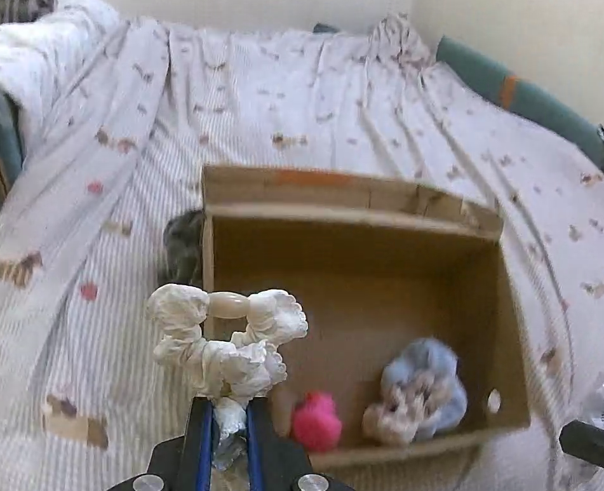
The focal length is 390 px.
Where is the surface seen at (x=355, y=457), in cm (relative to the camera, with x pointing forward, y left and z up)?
(24.8, -4.3, -14.7)

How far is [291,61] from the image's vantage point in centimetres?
117.6

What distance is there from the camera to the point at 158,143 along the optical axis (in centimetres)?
66.8

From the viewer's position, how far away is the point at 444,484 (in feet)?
0.97

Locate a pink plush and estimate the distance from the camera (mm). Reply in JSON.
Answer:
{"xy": [317, 423], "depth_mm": 300}

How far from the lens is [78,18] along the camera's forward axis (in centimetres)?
84.2

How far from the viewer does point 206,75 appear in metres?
0.94

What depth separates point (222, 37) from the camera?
1.15 meters

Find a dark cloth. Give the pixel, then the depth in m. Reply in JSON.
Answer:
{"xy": [182, 248], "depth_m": 0.395}

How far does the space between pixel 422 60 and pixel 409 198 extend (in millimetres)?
1284

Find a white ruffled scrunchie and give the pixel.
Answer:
(227, 337)

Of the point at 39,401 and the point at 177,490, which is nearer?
the point at 177,490

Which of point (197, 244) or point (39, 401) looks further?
point (197, 244)

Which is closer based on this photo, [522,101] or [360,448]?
[360,448]

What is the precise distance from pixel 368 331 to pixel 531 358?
23.6 centimetres

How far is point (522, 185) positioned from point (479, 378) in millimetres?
653

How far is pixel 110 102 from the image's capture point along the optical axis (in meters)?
0.64

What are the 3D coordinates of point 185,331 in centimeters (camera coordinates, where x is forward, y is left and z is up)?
(11.4, 3.6, -2.6)

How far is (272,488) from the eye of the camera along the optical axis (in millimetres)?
73

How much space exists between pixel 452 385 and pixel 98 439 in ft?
1.05

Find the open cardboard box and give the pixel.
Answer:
(360,204)
